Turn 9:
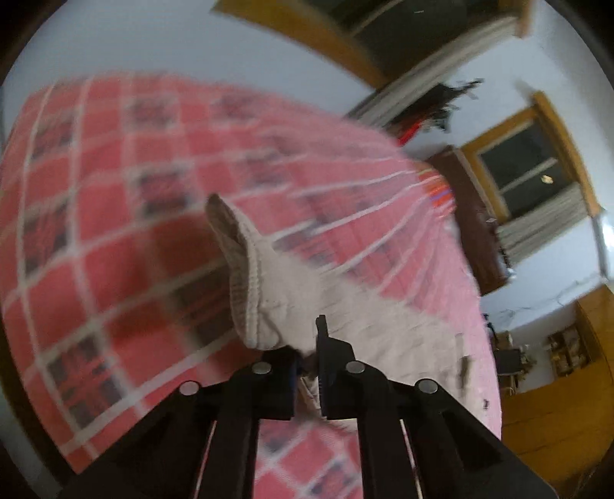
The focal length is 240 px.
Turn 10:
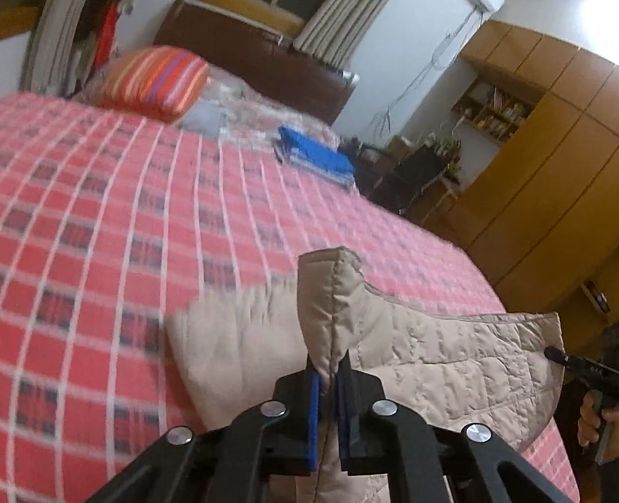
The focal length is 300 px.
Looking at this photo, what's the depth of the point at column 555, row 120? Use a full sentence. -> The distance from the camera to the point at column 555, row 120 comes out to 1.419 m.
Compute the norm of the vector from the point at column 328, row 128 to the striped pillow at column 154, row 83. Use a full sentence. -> distance from the point at column 328, row 128 to the striped pillow at column 154, row 83 is roughly 1.781 m
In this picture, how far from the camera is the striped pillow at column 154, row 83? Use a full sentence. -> In camera coordinates, the striped pillow at column 154, row 83 has a depth of 0.929 m.
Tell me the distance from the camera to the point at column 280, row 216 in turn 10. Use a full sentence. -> The point at column 280, row 216 in turn 10 lies at roughly 0.525 m from the camera.
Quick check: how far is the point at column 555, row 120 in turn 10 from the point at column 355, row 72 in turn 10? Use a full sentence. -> The straight-line distance between the point at column 555, row 120 in turn 10 and the point at column 355, row 72 in turn 10 is 1.745 m.
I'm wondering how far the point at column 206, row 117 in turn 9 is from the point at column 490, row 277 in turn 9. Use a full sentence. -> Between the point at column 490, row 277 in turn 9 and the point at column 206, row 117 in turn 9, the distance is 3.080 m.
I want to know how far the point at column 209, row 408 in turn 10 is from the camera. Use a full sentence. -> Along the camera's viewing axis, the point at column 209, row 408 in turn 10 is 0.218 m out.
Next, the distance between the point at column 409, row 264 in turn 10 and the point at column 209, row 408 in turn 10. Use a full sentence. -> The real-world distance between the point at column 409, row 264 in turn 10 and the point at column 209, row 408 in turn 10 is approximately 0.556 m.
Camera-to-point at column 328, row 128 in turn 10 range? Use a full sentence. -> From where the picture was taken, the point at column 328, row 128 in turn 10 is about 2.484 m away.
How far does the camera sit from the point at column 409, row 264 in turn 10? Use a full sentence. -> The distance from the camera to the point at column 409, row 264 in turn 10 is 0.665 m.
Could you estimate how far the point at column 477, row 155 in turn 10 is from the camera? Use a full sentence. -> The estimated depth of the point at column 477, row 155 in turn 10 from the camera is 2.628 m.
